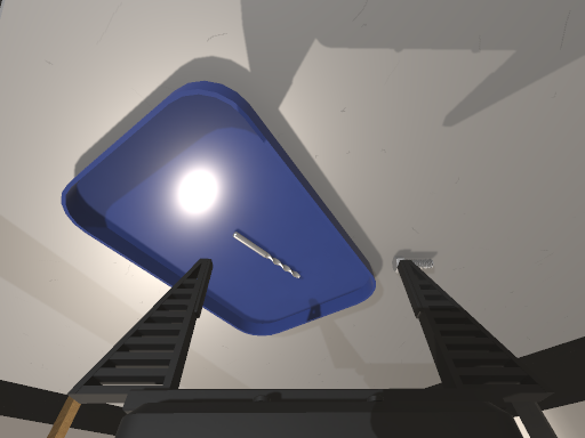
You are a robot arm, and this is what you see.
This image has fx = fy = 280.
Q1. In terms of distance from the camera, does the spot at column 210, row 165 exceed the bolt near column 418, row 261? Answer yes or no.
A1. no

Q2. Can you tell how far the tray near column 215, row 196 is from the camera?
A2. 195 millimeters

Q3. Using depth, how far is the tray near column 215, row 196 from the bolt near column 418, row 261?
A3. 170 millimeters

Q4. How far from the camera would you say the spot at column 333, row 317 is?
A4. 301 millimeters

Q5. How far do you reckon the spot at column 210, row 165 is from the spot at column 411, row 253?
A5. 175 millimeters

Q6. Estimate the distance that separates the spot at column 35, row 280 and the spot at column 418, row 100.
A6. 336 millimeters

